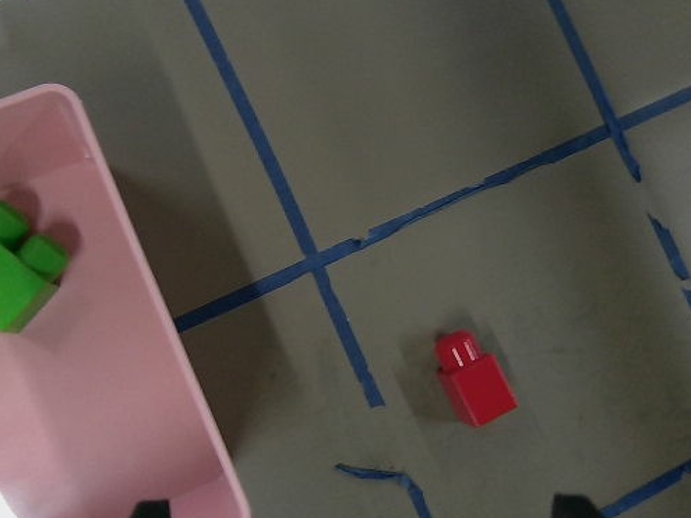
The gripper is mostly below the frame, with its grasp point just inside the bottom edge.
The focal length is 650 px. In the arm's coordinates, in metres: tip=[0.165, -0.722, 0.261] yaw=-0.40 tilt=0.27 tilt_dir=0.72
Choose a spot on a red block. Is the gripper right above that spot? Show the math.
Red block: at (469, 374)
Where the gripper would land: (283, 423)
Error right in the image ≈ 0.114 m
Error up in the image ≈ 0.029 m
Image right, in the arm's axes = (cos(yaw), sin(yaw)) = (cos(-0.40), sin(-0.40)) = (0.921, -0.389)
Image up, in the arm's axes = (-sin(yaw), cos(yaw)) = (0.389, 0.921)
Move = error right × image right + error up × image up = 0.114 × (0.921, -0.389) + 0.029 × (0.389, 0.921) = (0.116, -0.018) m
New position = tip + move = (0.165, -0.722) + (0.116, -0.018) = (0.281, -0.740) m
Distance to move = √(0.116² + (-0.018)²) = 0.117 m
Lined up (within 0.02 m)? 0.117 ≥ 0.02, so no
